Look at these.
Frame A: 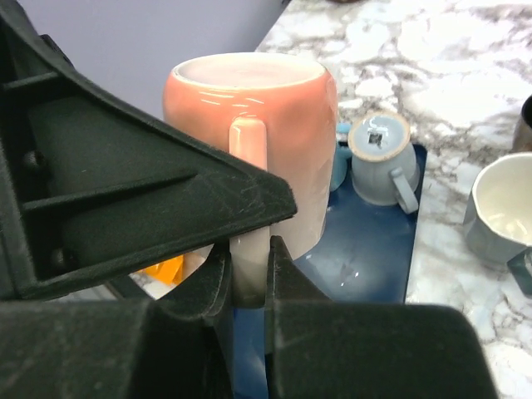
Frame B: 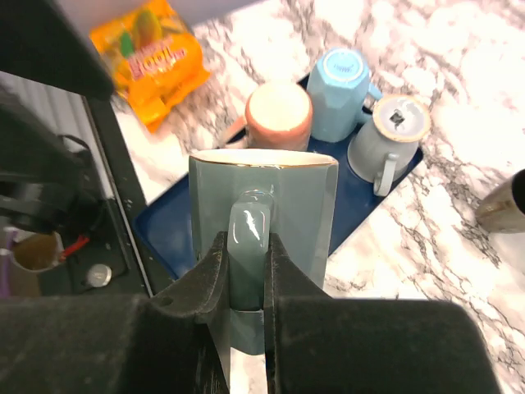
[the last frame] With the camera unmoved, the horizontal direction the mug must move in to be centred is left.
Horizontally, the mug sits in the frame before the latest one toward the right.
